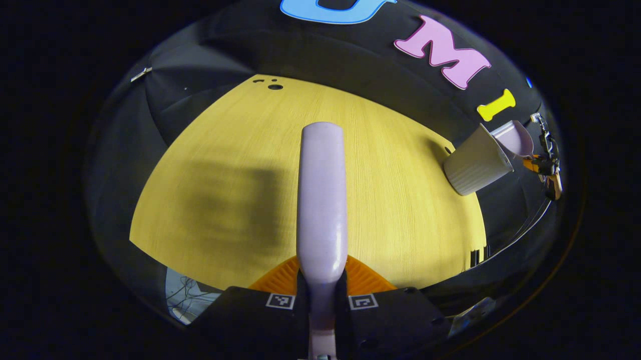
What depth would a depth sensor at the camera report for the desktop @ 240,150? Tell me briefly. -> From where the picture was taken, the desktop @ 240,150 is about 0.287 m away.
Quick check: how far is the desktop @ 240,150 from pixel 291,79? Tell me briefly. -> The vector from the desktop @ 240,150 to pixel 291,79 has a length of 0.470 m.
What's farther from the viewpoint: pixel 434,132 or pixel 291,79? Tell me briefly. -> Between pixel 434,132 and pixel 291,79, the one lying at greater depth is pixel 434,132.
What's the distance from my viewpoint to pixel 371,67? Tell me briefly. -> The z-distance from the camera to pixel 371,67 is 0.396 m.
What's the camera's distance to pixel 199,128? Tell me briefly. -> Pixel 199,128 has a depth from the camera of 0.285 m.
